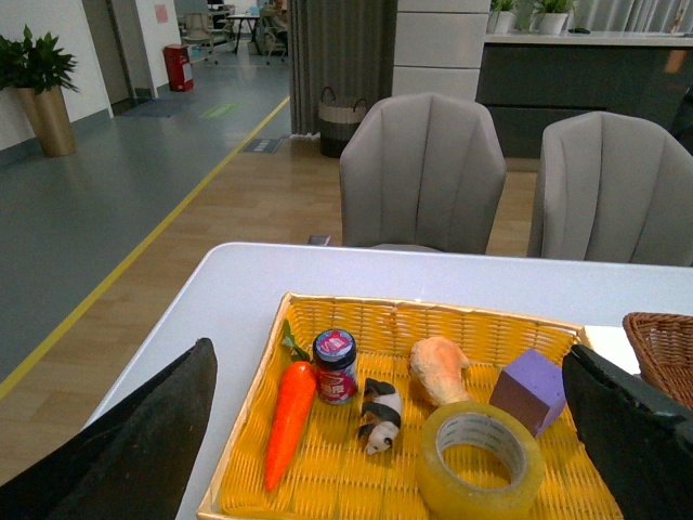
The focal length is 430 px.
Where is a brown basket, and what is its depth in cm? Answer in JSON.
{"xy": [661, 338], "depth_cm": 54.0}
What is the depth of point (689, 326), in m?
0.539
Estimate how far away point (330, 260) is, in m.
0.793
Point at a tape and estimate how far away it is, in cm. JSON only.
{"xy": [480, 425], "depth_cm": 42.4}
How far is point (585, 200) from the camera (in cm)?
97.6
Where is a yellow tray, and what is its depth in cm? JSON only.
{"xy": [332, 481], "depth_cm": 41.1}
